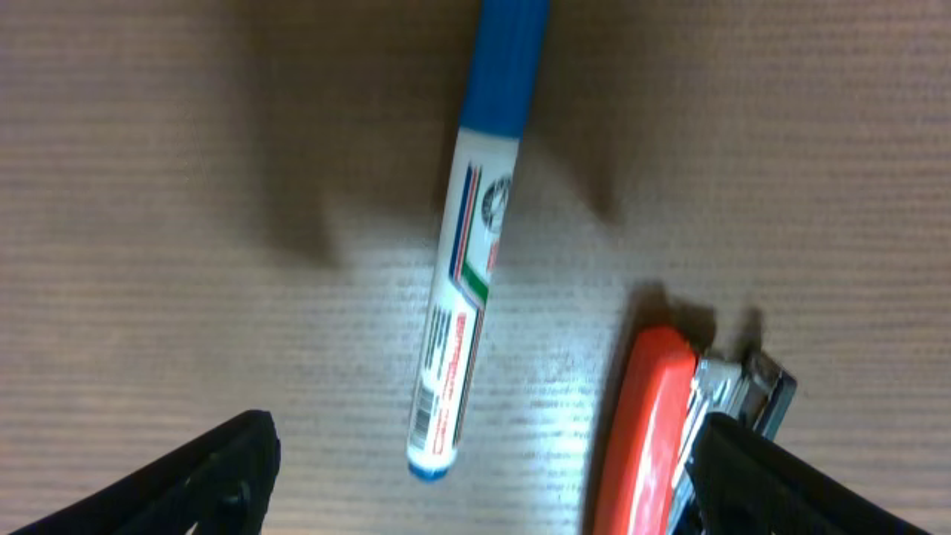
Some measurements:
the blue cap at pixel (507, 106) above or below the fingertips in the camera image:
above
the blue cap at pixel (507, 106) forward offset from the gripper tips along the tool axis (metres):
0.041
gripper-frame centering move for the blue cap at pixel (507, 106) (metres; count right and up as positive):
0.007, 0.057
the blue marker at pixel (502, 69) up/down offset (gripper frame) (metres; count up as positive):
0.065
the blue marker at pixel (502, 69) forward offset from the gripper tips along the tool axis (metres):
0.042
